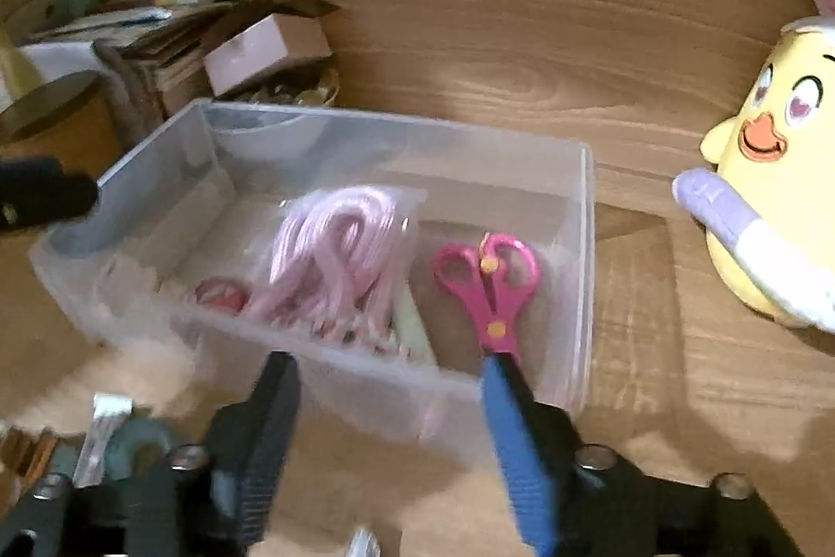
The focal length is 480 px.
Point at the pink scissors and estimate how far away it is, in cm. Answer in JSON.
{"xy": [494, 301], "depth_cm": 25.0}
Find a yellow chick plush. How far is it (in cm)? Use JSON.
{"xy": [775, 185], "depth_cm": 17.8}
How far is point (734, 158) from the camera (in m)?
0.216
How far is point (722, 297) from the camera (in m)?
0.244
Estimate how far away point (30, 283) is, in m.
0.291
